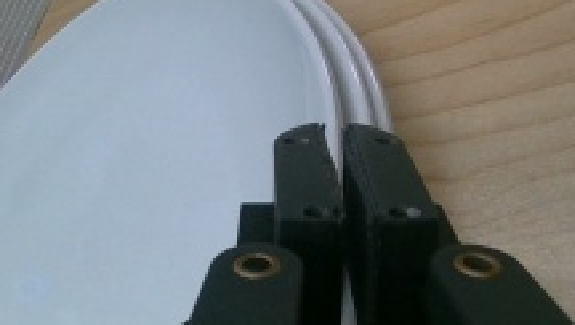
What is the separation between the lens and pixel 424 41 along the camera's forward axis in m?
0.156

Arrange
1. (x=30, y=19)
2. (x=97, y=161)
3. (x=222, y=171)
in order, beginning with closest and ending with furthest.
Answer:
(x=222, y=171)
(x=97, y=161)
(x=30, y=19)

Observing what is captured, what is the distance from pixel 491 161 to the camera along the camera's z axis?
129mm

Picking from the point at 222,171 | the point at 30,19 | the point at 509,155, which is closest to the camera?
the point at 509,155

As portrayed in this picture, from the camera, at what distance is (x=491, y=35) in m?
0.144

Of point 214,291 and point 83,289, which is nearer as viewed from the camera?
point 214,291

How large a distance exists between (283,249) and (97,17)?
169mm

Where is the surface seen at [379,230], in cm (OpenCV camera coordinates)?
(1.2, 0.9, 7.4)

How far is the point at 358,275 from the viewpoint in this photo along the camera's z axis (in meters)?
0.081

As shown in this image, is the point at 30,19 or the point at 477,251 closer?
the point at 477,251

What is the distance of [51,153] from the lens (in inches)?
8.84

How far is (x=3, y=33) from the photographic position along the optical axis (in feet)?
1.197

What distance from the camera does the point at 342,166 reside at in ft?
0.339

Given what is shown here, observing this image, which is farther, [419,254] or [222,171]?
[222,171]

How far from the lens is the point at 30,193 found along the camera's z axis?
22.4cm

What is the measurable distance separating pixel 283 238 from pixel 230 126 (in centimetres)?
10.3

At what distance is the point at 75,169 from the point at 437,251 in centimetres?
17.5

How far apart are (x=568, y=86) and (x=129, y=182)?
139mm

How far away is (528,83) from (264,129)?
7.0 centimetres

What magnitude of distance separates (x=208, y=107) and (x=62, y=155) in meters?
0.075

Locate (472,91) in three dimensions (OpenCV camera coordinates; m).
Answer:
(0.045, -0.017, 0.140)

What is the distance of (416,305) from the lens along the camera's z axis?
0.076m

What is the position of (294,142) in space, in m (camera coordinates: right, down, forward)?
(0.001, -0.003, 0.097)
